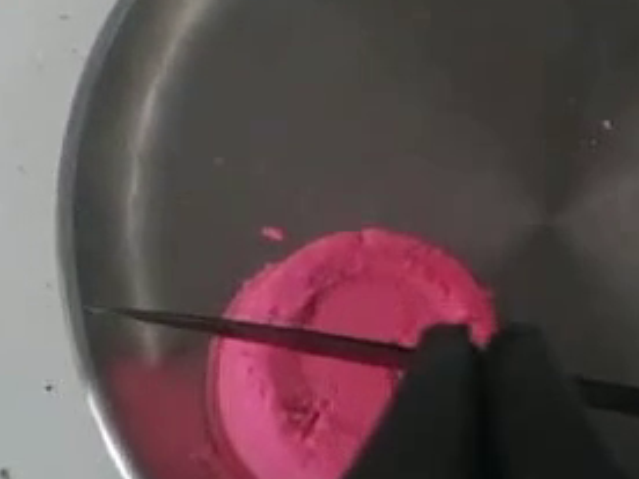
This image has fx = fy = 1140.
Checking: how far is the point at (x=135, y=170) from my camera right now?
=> 304 mm
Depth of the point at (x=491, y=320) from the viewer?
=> 284 mm
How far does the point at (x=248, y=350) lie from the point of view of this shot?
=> 268 mm
